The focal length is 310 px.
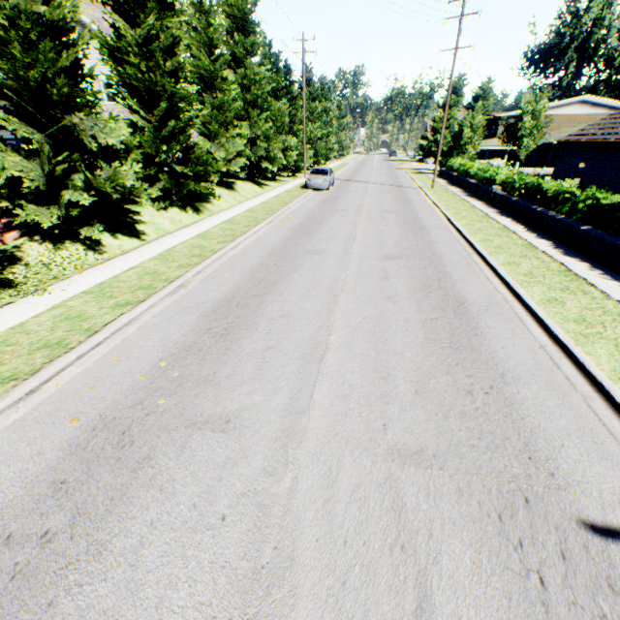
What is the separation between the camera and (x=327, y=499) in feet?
11.1

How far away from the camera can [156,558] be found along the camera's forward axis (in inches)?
114

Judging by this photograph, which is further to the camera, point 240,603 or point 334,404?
point 334,404

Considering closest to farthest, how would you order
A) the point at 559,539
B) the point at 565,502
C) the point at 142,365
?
the point at 559,539, the point at 565,502, the point at 142,365

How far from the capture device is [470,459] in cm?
379

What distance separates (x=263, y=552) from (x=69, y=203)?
10.9 meters

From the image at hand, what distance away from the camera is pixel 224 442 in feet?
13.2

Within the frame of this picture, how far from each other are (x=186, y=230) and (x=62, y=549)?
12.5m

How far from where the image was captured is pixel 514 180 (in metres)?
17.8

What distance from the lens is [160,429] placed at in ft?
13.8

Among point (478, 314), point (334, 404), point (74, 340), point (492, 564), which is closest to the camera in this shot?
point (492, 564)

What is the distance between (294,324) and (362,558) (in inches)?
172

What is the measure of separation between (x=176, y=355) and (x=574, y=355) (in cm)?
716

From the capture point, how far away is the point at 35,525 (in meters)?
3.14

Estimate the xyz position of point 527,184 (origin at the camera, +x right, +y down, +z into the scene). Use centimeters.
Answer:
(1123, -647, 1600)

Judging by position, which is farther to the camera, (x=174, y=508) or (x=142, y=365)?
(x=142, y=365)

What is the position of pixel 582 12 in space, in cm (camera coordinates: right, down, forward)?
(4943, -5399, 5619)

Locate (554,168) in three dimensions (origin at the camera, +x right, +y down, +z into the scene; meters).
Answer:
(14.44, -8.38, 18.30)

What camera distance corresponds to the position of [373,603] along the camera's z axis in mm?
2605

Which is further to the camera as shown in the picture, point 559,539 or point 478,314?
point 478,314

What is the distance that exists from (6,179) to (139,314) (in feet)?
18.2

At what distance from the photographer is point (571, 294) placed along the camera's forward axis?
770 cm

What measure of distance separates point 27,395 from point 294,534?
4676 mm
